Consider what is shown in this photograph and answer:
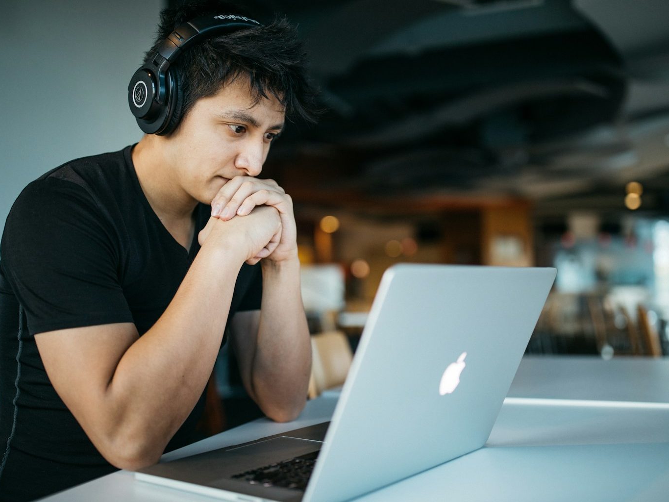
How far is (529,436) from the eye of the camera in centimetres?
106

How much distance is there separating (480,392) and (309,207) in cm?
1235

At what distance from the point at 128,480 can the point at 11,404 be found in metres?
0.39

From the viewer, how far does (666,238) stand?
48.5 ft

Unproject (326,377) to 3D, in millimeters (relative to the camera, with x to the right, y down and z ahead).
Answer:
(-26, 407, 1932)

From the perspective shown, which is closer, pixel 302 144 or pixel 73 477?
pixel 73 477

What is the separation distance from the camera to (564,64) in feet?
18.5

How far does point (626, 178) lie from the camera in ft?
37.2

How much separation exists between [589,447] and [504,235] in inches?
555

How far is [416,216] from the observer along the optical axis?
17535mm

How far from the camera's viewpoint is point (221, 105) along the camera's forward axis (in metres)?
1.13

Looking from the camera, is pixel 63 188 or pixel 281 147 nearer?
pixel 63 188

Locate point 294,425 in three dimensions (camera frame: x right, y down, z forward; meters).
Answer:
(-0.08, 0.34, 1.17)

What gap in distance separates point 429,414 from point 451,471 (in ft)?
0.44

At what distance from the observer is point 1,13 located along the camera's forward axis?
6.75 feet

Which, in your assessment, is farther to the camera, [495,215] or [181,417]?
[495,215]

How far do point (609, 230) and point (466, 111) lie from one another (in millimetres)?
11202

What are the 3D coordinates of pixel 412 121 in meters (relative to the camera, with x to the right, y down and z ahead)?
(0.96, -1.59, 7.34)

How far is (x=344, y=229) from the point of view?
18967 millimetres

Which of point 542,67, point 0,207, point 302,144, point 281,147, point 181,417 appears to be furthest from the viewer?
point 302,144

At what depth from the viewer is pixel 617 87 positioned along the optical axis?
6493 mm

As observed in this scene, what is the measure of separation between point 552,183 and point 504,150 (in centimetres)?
380

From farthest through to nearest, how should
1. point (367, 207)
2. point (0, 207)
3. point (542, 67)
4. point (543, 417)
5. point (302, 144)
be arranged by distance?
point (367, 207) > point (302, 144) > point (542, 67) > point (0, 207) > point (543, 417)
